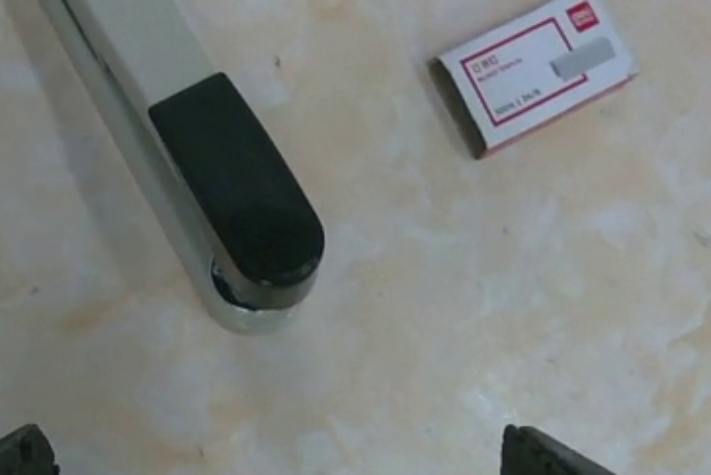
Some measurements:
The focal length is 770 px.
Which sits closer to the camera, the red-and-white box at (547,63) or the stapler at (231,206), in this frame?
Should be the stapler.
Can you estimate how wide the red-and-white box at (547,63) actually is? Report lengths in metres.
About 0.038 m across.
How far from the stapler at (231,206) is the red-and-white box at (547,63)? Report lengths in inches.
I'd say 5.7 in.
